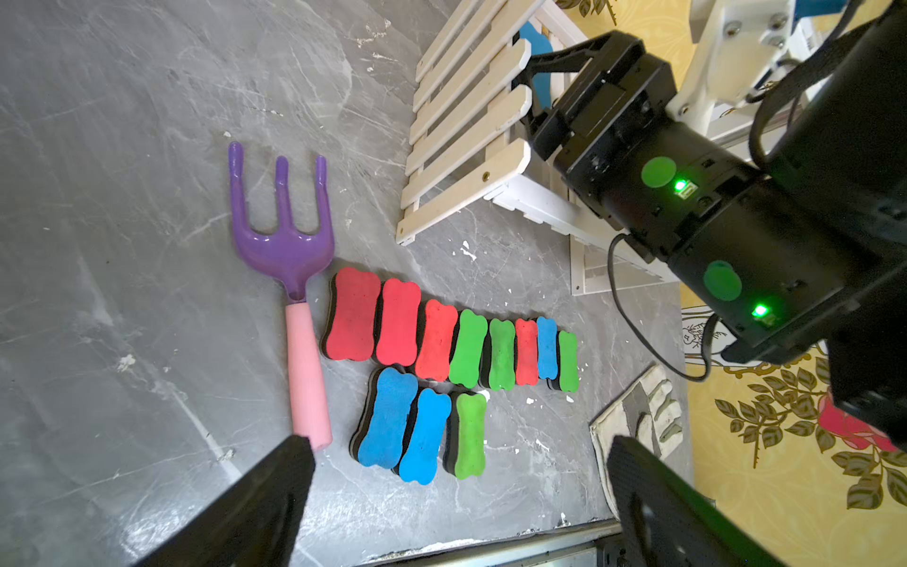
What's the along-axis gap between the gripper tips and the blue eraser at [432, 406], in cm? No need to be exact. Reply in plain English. Something like 15 cm.
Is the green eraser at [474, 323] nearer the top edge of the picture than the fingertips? Yes.
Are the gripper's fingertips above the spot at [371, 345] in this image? No.
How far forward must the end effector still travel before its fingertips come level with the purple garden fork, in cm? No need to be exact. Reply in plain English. Something like 17 cm.
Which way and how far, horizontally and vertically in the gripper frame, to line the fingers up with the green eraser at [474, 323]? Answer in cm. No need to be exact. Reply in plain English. Go 2 cm right and 11 cm down.
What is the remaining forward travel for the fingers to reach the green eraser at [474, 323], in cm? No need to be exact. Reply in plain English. The green eraser at [474, 323]: 22 cm.
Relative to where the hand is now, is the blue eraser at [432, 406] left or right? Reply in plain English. Going by the photo, left.
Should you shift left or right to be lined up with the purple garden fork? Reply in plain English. Left, as far as I can tell.
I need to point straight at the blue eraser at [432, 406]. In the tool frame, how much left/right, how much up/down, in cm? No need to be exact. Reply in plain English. Move the gripper 2 cm left and 15 cm down.
